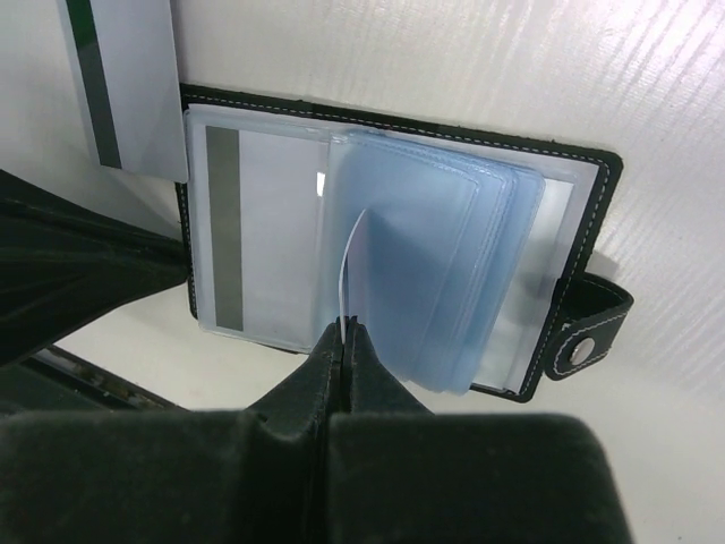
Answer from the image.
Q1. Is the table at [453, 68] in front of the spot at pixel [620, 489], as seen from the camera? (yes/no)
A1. yes

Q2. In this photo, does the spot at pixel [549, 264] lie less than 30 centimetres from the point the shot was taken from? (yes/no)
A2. yes

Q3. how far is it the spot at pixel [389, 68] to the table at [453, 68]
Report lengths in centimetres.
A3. 2 centimetres

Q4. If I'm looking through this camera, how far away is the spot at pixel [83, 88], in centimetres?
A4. 17 centimetres

